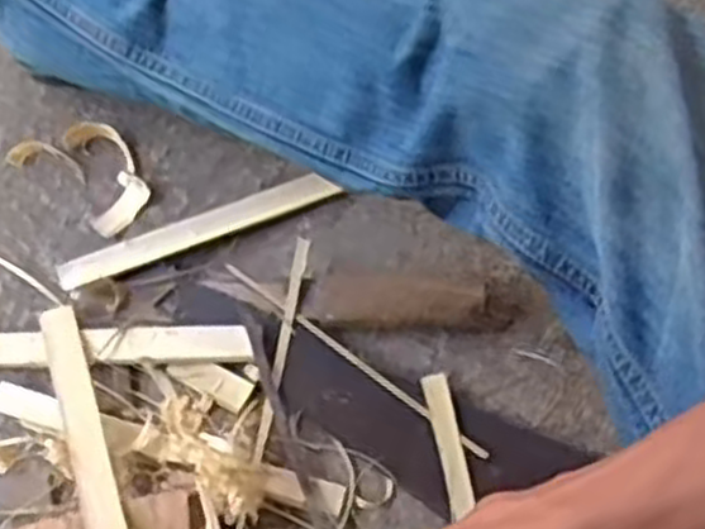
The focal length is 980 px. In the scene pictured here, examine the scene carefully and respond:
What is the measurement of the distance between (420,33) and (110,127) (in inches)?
11.68

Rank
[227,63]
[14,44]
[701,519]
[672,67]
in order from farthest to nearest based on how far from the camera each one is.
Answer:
[14,44]
[227,63]
[672,67]
[701,519]

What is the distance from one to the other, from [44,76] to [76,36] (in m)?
0.068

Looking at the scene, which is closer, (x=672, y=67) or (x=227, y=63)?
(x=672, y=67)

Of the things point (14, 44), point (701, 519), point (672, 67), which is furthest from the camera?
point (14, 44)

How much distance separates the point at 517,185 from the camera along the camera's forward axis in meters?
0.520

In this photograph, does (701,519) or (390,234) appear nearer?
(701,519)

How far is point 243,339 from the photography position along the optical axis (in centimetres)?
67.4

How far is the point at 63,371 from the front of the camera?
0.660 metres

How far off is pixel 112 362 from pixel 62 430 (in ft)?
0.190

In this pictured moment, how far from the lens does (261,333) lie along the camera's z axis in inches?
26.73

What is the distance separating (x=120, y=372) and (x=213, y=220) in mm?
133

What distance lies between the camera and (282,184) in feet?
2.426

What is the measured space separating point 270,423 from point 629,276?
10.75 inches

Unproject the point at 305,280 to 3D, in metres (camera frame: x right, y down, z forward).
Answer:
(-0.034, 0.012, 0.696)

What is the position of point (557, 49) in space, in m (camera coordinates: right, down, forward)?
(0.102, -0.106, 0.503)

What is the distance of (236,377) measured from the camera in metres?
0.672

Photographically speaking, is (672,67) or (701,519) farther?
(672,67)

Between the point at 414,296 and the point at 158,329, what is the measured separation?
18.1cm

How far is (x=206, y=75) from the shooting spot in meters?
0.651

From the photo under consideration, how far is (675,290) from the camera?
47.6 centimetres

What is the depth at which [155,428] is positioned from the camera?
64.7 cm

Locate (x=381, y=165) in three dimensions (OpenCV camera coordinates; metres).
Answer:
(0.017, -0.058, 0.588)
